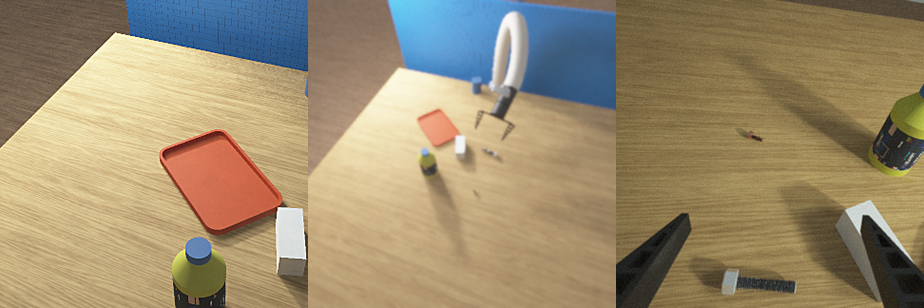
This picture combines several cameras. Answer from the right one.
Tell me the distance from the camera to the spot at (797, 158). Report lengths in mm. The camera is 341 millimetres from the spot at (797, 158).
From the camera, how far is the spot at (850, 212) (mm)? Estimated at 246 millimetres.
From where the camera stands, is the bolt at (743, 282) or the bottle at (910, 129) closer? Looks like the bolt.
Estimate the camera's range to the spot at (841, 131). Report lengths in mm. Somewhere near 382 millimetres.
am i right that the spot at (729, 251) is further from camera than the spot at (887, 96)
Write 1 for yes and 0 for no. 0
